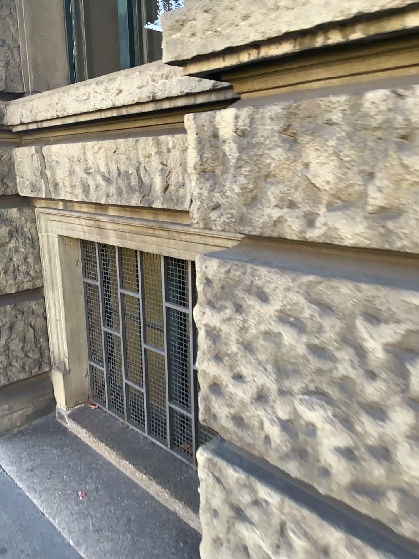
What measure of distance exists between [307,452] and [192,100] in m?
1.06

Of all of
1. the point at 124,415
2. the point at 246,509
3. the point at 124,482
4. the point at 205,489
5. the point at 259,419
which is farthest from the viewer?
the point at 124,415

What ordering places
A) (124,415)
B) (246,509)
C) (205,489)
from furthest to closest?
(124,415)
(205,489)
(246,509)

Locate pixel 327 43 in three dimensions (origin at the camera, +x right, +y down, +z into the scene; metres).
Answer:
(0.19, -0.36, 0.73)

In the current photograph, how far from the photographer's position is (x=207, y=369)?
1127 mm

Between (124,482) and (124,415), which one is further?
(124,415)

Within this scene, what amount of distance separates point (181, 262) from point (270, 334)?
3.67ft

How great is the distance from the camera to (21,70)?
232 centimetres

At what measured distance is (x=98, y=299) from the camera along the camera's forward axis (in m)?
2.50

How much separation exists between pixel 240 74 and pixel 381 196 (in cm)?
43

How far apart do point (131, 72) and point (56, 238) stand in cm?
103

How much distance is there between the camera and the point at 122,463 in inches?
87.7

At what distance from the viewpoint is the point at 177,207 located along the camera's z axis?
1.61 m

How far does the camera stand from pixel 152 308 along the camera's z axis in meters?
2.16

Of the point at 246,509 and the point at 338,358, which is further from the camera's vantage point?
the point at 246,509

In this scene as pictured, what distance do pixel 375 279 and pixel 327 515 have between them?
0.51 meters

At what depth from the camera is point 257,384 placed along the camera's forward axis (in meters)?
1.00

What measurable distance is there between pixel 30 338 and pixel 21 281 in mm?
332

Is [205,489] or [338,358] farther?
[205,489]

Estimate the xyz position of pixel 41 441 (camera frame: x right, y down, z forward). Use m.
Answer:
(-0.89, 0.89, 2.47)

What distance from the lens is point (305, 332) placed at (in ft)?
2.92

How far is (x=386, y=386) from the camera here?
78cm

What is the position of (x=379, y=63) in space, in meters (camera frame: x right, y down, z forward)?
(0.29, -0.35, 0.77)
